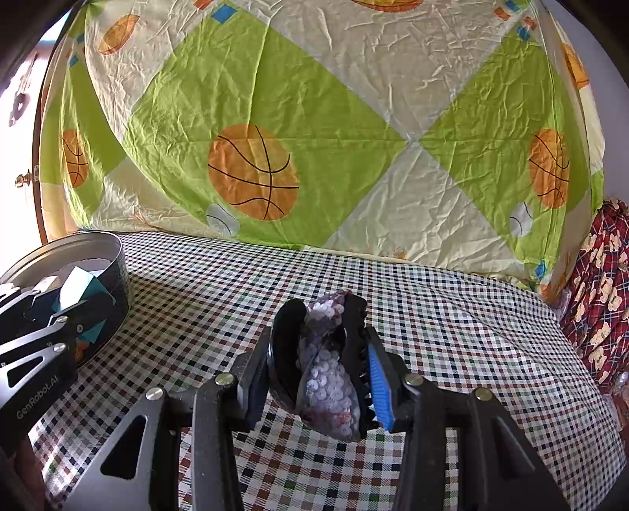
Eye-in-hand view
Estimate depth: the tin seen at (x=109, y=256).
26.5cm
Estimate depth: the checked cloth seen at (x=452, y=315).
28.6cm
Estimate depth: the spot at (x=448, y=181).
32.2cm
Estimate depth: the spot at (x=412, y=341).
24.1cm
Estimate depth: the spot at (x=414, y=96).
26.6cm
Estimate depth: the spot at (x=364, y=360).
9.6cm
